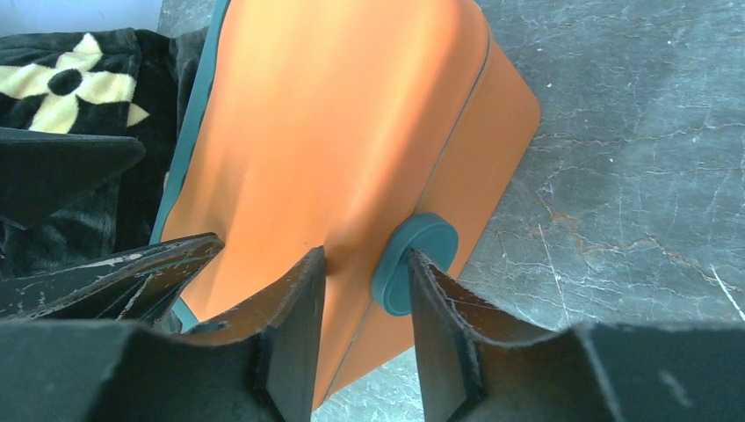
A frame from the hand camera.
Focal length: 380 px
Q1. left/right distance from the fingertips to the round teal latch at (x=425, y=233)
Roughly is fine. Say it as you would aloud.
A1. Right by twenty-four millimetres

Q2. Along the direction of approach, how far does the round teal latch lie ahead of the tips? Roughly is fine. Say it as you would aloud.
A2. Ten millimetres

